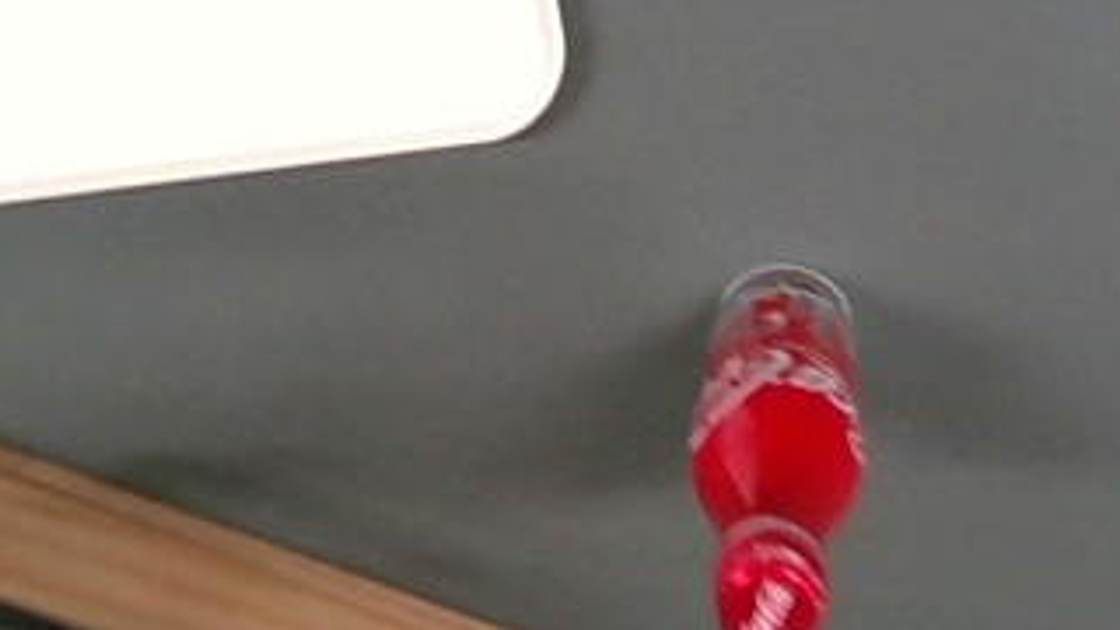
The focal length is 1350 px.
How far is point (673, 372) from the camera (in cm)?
51.4
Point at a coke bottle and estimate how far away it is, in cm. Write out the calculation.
Position in the image: (778, 407)
Opposite edges: (695, 469), (862, 452)
Span in the image = √((862 − 695)² + (469 − 452)²) = 168 px
Real span ≈ 5.1 cm
Distance from the camera = focal length × real span / span in the image = 1350 × 5.1 / 168 = 41.0 cm
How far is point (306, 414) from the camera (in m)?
0.524
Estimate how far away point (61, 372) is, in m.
0.521
